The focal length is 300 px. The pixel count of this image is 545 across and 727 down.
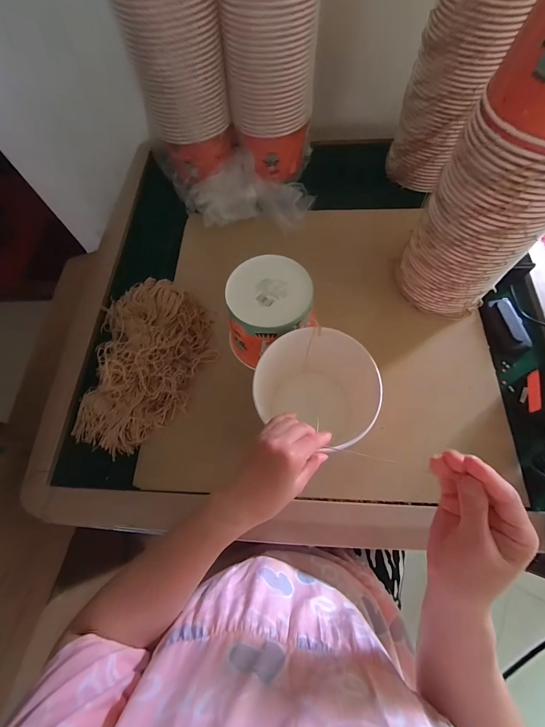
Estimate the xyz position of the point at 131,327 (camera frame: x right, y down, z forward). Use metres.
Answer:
(-0.247, -0.063, 0.521)

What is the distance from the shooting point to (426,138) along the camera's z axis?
1.949 ft

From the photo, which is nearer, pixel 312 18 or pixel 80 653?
pixel 80 653

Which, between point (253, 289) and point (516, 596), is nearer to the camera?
point (253, 289)

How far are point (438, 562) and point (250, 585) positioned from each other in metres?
0.224

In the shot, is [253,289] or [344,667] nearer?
[344,667]

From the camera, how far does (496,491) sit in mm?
233

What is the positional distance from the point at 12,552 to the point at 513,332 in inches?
41.28

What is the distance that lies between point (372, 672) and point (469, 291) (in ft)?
1.673

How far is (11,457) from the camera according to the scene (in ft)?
1.883

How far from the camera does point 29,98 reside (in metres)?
0.877

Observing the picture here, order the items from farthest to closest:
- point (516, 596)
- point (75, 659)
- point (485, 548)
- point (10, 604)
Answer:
point (516, 596)
point (10, 604)
point (75, 659)
point (485, 548)

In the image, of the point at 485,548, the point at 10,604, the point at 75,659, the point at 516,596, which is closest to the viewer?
the point at 485,548

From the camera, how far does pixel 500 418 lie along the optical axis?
18.65 inches

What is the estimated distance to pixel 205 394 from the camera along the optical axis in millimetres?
531

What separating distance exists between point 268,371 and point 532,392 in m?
0.418

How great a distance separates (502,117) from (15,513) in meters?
0.980

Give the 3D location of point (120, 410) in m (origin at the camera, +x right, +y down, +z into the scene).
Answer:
(-0.247, 0.076, 0.487)

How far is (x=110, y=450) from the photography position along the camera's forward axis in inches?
19.33

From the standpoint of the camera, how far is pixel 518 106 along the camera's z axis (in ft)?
0.968

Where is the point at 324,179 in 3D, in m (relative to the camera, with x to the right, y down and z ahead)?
(0.196, -0.695, 1.127)

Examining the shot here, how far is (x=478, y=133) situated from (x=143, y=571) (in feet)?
2.009

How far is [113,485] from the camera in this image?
1.597 feet
